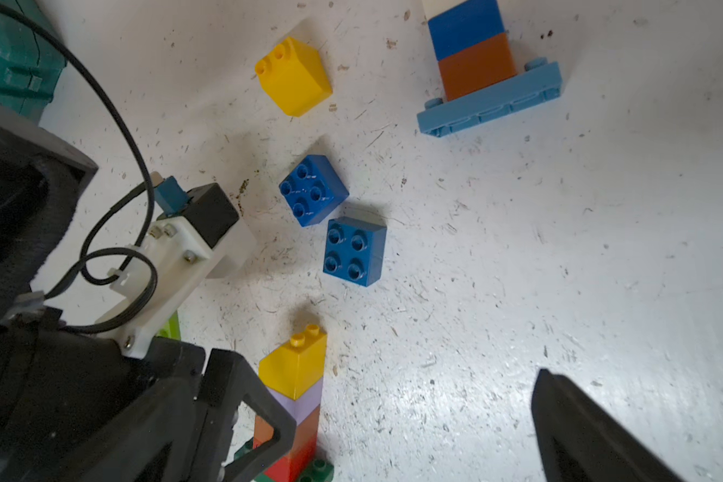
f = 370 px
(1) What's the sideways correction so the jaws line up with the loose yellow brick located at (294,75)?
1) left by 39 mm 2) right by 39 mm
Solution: 1
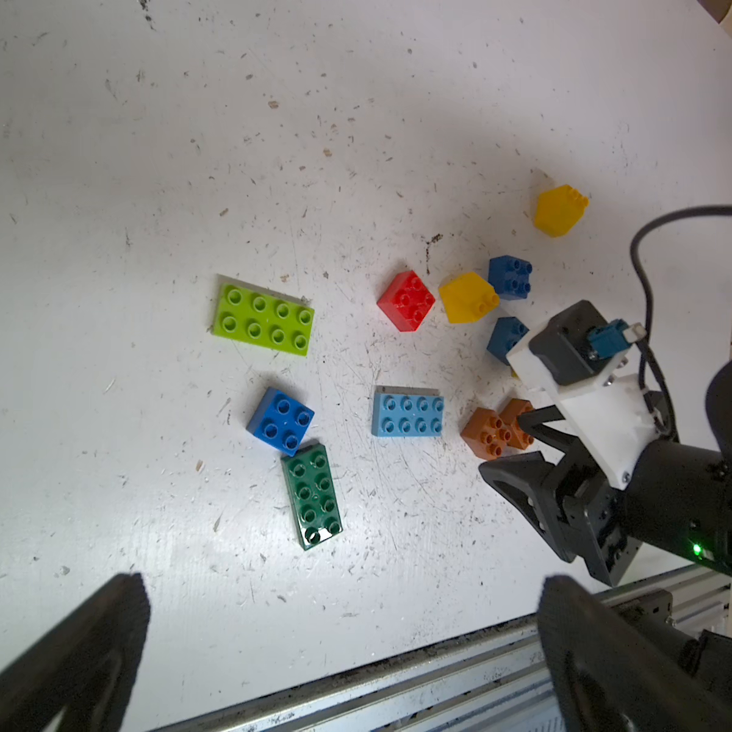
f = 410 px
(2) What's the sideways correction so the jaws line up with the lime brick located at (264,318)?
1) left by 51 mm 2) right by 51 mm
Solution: 1
